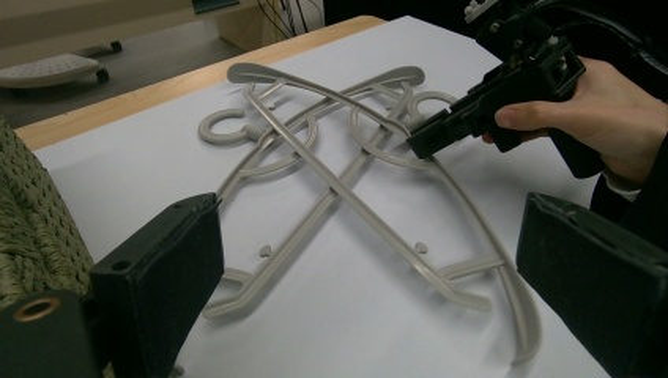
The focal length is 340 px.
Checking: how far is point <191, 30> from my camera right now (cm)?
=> 204.1
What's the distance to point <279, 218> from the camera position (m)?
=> 0.290
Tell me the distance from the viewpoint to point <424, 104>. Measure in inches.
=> 16.7
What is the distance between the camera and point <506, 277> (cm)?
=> 25.2
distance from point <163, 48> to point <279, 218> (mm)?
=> 1984
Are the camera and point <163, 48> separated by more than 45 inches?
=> Yes.
